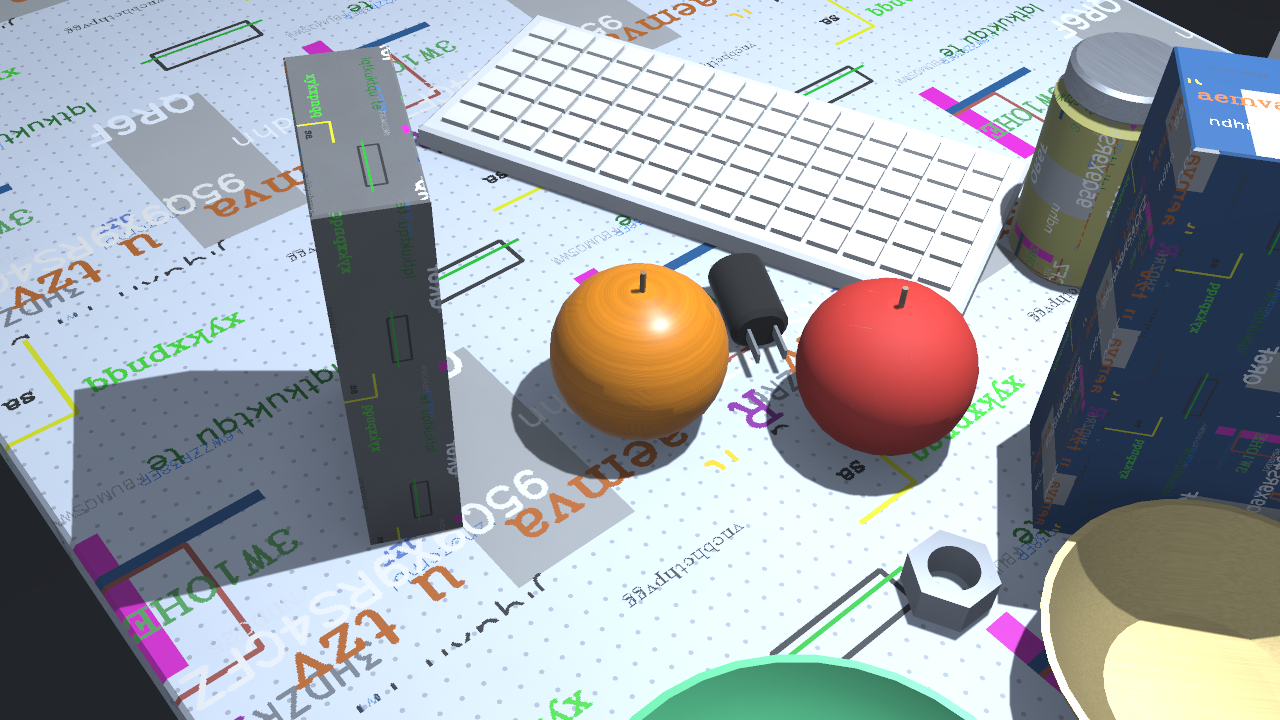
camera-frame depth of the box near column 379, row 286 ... 427 mm
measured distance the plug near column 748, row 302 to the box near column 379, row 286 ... 216 mm
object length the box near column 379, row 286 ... 190 mm
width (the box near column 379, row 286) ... 37 mm
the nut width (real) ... 36 mm
